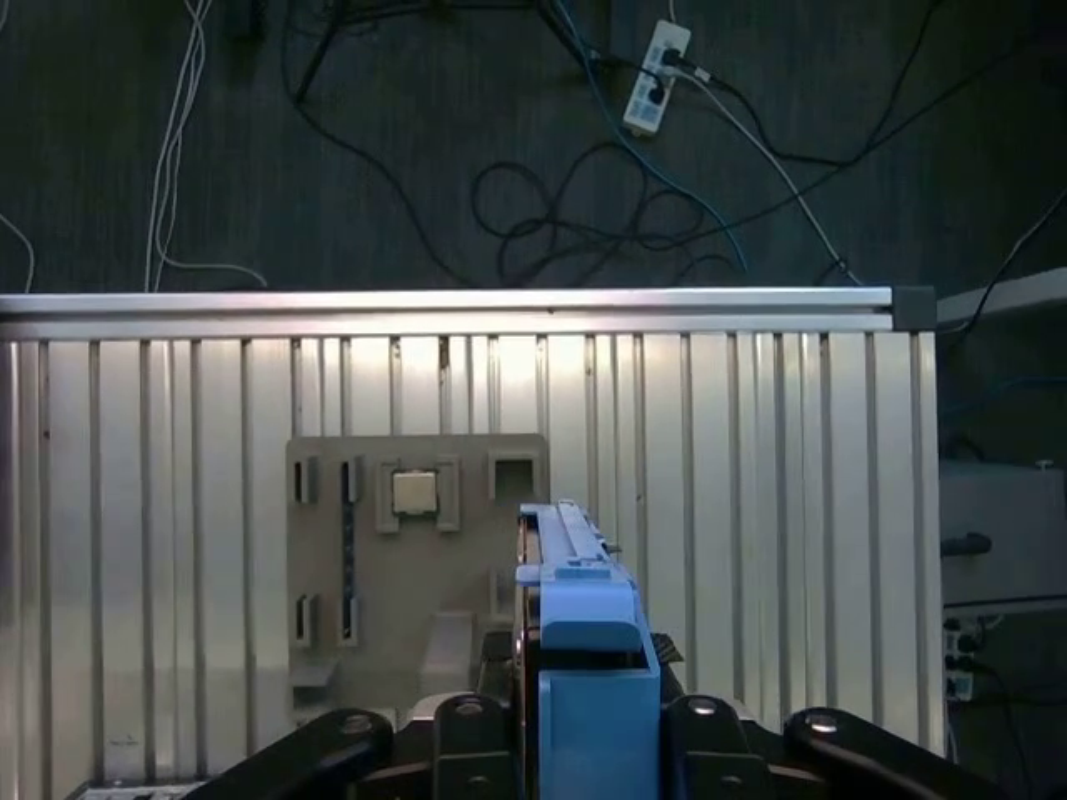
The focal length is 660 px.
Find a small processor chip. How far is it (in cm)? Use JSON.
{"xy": [412, 489], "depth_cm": 51.6}
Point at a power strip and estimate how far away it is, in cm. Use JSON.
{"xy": [654, 75], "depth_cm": 137.8}
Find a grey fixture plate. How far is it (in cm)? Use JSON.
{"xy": [415, 565], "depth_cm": 52.8}
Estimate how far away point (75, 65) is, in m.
1.356
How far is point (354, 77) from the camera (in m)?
1.377
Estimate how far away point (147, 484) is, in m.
0.527
